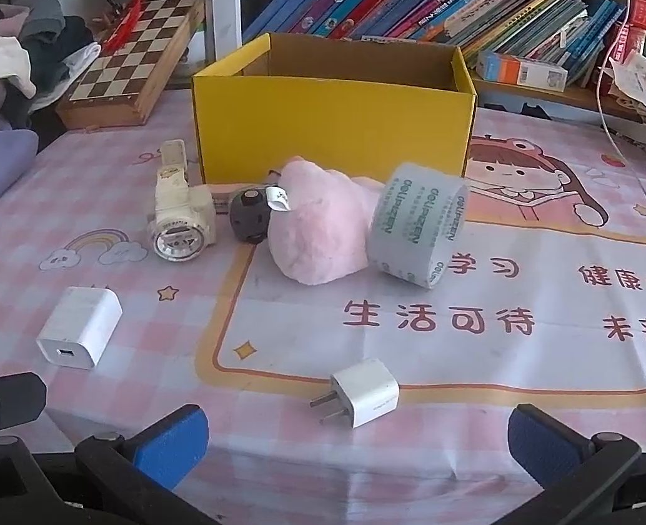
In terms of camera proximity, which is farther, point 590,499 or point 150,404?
point 150,404

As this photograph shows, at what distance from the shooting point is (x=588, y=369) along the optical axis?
0.27 m

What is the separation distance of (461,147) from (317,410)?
0.790 feet

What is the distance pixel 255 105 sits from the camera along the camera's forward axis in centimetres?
37.4

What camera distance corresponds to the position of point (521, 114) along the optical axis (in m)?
0.68

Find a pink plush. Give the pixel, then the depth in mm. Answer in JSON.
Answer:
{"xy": [319, 232], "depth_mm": 293}

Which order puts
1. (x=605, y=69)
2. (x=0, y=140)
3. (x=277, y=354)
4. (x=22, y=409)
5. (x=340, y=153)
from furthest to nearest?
1. (x=605, y=69)
2. (x=0, y=140)
3. (x=340, y=153)
4. (x=277, y=354)
5. (x=22, y=409)

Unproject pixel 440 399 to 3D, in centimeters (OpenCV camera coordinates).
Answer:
(6.8, 7.9, 25.7)

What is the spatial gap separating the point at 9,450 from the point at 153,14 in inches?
30.41

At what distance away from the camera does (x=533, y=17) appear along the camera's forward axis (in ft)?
2.09

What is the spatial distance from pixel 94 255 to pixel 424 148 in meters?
0.29

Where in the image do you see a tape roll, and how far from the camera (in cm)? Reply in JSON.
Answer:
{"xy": [416, 232], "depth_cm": 28.7}

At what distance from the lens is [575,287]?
1.105ft

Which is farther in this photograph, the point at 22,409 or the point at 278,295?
the point at 278,295

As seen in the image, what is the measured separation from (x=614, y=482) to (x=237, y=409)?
219 mm

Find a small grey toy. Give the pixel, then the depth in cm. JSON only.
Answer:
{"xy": [250, 210], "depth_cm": 35.9}

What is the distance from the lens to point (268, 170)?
0.40 m

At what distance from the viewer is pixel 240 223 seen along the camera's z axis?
1.195ft

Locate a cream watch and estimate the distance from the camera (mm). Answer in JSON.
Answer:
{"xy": [182, 223], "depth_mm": 322}

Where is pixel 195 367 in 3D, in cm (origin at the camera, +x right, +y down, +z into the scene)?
(-7.9, 6.4, 27.6)

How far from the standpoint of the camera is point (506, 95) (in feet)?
2.25

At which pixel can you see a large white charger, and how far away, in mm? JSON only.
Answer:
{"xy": [80, 326], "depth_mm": 265}

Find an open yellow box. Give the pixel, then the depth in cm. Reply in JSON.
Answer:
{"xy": [335, 132], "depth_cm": 37.6}
